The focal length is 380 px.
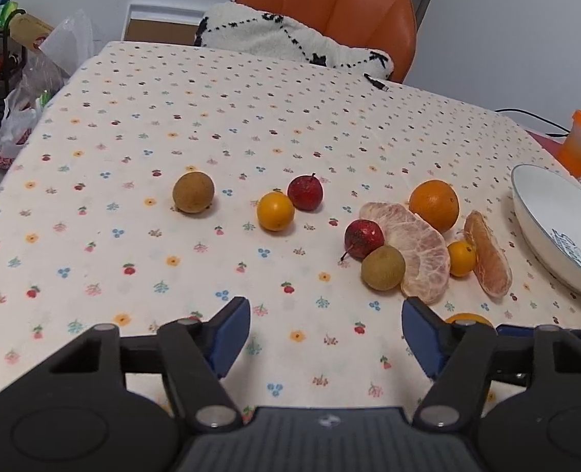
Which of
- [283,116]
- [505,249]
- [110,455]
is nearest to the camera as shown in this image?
[110,455]

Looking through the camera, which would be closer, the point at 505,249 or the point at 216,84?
the point at 505,249

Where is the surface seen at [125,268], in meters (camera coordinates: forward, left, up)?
(0.197, 0.091, -0.018)

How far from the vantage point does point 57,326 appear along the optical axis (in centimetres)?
16.0

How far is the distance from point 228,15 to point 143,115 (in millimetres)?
626

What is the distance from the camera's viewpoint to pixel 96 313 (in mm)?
173

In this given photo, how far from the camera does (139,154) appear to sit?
0.271 meters

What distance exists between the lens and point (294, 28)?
810 mm

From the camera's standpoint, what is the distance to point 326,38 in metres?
0.848

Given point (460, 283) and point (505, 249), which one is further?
point (505, 249)

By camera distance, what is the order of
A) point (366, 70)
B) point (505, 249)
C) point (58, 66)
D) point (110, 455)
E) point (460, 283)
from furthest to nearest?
1. point (58, 66)
2. point (366, 70)
3. point (505, 249)
4. point (460, 283)
5. point (110, 455)

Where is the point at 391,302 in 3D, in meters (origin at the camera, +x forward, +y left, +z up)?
(0.230, -0.062, -0.042)

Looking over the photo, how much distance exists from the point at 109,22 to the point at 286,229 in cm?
166.6

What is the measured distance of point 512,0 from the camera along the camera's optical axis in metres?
1.073

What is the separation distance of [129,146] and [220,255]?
0.127 m

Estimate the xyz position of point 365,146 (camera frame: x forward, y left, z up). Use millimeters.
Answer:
(374, -75, 90)

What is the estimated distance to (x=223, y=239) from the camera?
9.16 inches

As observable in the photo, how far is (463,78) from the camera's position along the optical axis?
1.387 meters

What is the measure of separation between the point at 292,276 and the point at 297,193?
0.067m

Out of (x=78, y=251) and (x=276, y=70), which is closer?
(x=78, y=251)

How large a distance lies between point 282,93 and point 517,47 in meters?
1.198

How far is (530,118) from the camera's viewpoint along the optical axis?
108.0cm

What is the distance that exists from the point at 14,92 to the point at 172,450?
1.810 metres
